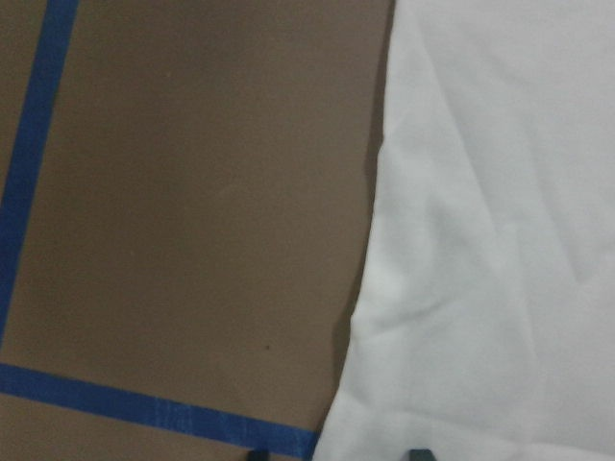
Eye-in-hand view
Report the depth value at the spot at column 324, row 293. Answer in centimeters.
14.6 centimeters

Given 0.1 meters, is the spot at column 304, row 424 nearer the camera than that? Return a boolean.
False

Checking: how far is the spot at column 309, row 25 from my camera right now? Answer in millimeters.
146 millimeters

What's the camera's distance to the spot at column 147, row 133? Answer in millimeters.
146 millimeters

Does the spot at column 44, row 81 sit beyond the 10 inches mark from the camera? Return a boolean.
False

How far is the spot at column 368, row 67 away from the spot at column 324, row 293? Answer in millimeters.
75 millimeters

